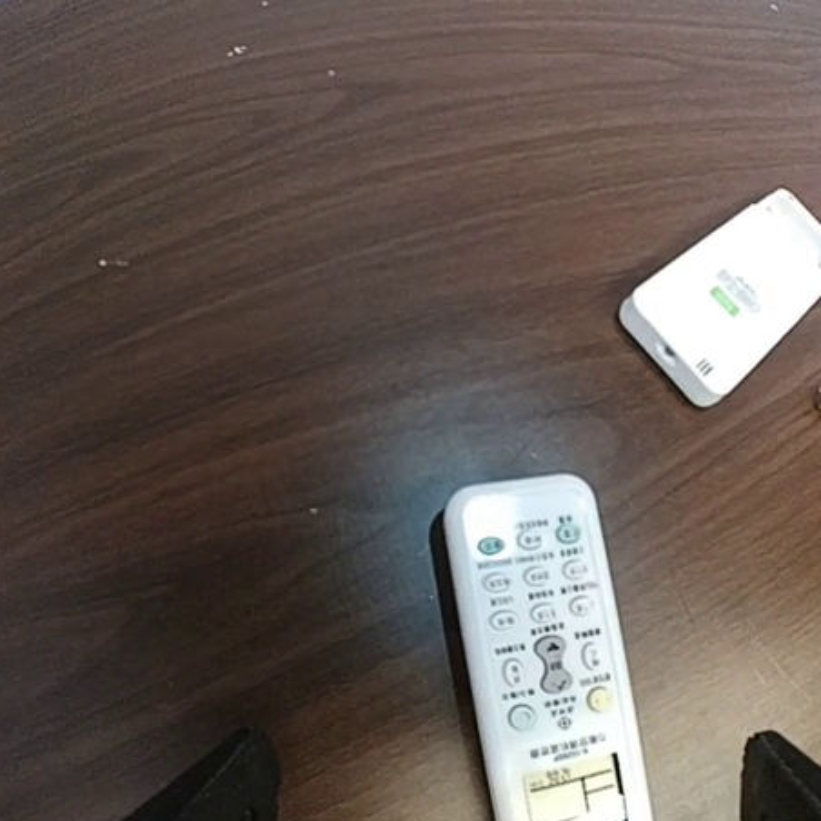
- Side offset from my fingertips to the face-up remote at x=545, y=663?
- Around 1.1 centimetres to the right.
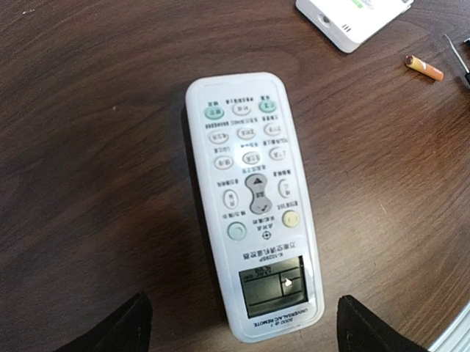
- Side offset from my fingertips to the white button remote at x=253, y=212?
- Around 0.4 centimetres to the right.
